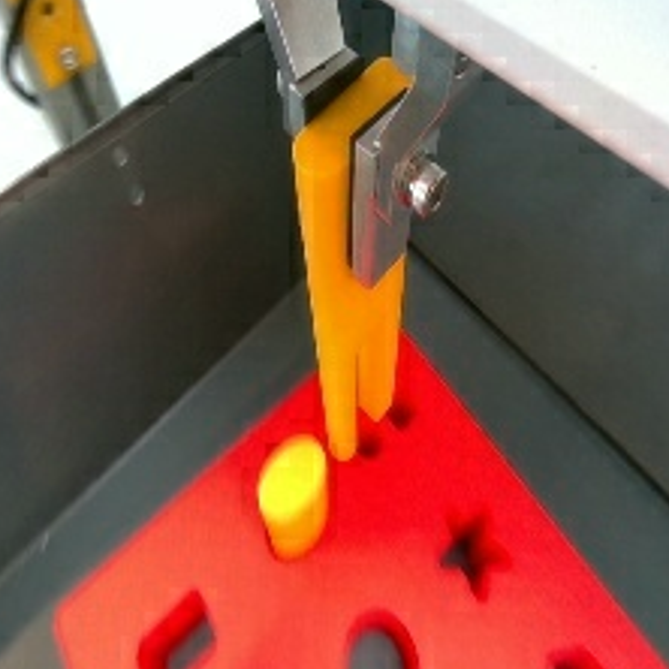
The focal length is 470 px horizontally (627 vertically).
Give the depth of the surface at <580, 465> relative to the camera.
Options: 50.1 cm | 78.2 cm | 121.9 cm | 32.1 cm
32.1 cm
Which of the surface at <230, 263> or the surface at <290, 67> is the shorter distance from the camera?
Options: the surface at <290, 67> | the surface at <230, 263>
the surface at <290, 67>
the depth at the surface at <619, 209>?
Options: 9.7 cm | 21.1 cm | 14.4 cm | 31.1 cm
31.1 cm
